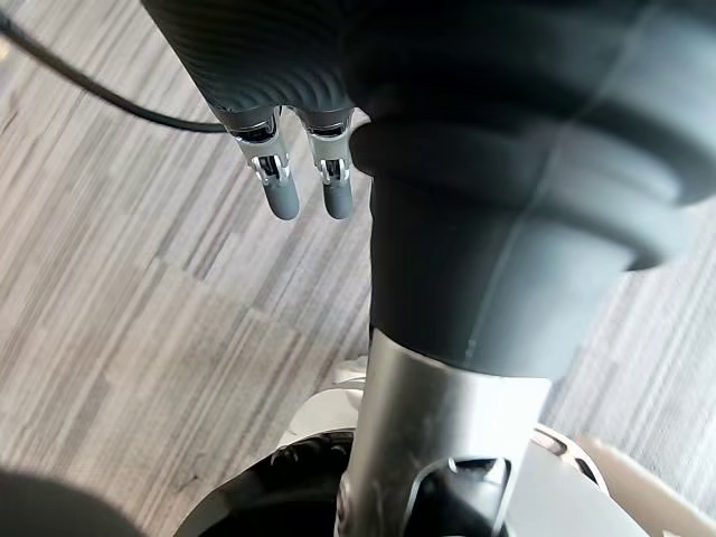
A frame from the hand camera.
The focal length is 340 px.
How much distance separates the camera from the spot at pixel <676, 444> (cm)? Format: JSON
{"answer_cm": 51.0}

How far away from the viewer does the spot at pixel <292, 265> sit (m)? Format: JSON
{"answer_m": 0.554}

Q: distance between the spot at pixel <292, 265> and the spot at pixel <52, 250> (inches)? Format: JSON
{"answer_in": 15.4}

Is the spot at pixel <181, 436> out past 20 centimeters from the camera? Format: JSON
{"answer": true}

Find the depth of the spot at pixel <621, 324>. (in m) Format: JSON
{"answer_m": 0.524}

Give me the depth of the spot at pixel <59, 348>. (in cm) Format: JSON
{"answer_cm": 53.8}

